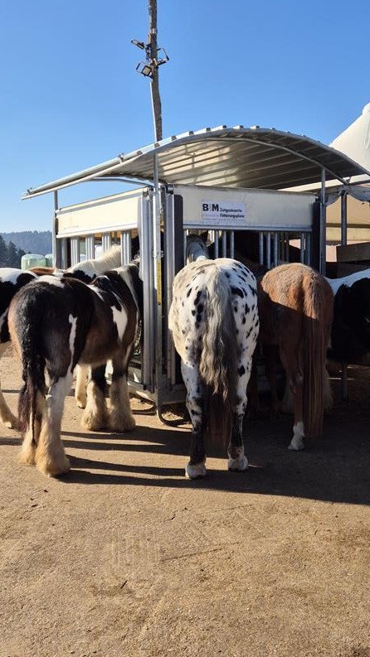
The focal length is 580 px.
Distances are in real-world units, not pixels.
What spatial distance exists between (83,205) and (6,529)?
4839 millimetres

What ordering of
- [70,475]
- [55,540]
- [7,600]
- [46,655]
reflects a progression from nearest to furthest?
[46,655] < [7,600] < [55,540] < [70,475]

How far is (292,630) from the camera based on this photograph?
2.54 meters

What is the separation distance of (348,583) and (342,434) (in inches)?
109

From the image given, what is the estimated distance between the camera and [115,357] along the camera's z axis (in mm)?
5613

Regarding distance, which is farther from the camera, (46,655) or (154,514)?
(154,514)

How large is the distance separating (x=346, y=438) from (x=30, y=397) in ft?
9.62

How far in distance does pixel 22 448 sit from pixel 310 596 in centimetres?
280

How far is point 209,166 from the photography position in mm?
7726

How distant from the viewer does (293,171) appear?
24.8ft

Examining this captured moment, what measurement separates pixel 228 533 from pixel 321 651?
119 centimetres

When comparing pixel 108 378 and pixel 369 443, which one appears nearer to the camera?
pixel 369 443

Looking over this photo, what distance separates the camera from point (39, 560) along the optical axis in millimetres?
3303

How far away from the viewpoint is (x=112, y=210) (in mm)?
6758

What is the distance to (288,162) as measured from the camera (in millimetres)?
7117

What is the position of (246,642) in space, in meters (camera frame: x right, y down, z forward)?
(0.27, 1.35, 2.47)

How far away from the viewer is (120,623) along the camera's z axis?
2653mm

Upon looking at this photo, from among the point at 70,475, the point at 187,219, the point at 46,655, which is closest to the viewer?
the point at 46,655

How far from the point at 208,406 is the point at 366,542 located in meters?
1.56

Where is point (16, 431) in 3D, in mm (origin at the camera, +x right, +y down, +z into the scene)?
(-1686, 1029, 5915)

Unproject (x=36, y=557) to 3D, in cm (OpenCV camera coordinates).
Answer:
(-84, 130, 334)

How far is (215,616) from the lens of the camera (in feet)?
8.76

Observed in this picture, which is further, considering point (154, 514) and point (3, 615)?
point (154, 514)
